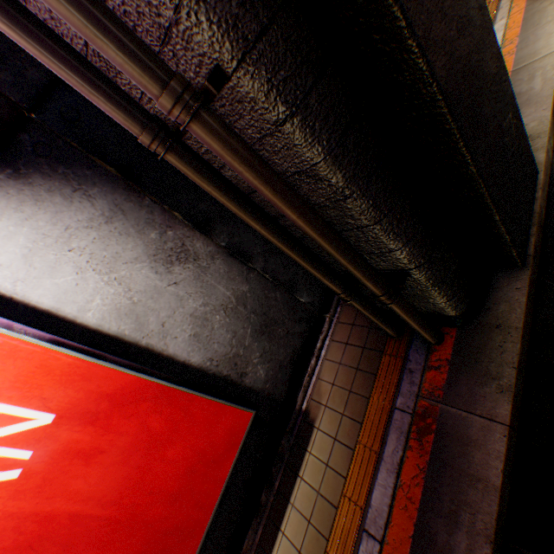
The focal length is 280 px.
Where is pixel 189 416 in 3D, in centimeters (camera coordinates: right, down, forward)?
(-94, 150, 296)

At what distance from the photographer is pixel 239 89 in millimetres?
1781

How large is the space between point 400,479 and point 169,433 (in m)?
2.64

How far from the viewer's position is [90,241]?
3010 millimetres

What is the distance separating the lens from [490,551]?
96.3 inches

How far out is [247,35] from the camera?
5.18 ft

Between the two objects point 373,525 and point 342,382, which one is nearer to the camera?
point 373,525

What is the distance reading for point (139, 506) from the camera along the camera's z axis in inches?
105

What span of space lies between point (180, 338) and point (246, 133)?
262 cm

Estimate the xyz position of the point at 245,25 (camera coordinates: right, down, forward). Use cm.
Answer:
(-18, -141, 156)

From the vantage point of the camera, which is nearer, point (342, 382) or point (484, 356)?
point (484, 356)

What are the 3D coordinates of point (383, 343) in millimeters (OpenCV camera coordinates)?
(1604, 994, 4156)

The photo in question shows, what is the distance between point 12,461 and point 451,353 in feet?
14.6

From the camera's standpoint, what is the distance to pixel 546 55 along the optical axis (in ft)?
15.3

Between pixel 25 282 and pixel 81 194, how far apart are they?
104 centimetres

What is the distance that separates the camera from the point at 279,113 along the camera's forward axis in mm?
1846

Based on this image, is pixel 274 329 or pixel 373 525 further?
pixel 274 329

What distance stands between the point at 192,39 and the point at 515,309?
4.02 m

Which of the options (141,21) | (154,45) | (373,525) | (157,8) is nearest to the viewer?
(157,8)

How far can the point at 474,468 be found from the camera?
9.13 feet

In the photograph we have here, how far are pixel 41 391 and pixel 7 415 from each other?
0.24 meters

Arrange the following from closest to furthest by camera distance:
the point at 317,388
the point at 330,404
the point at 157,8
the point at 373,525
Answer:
the point at 157,8
the point at 373,525
the point at 330,404
the point at 317,388

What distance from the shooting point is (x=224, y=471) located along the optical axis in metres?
3.21
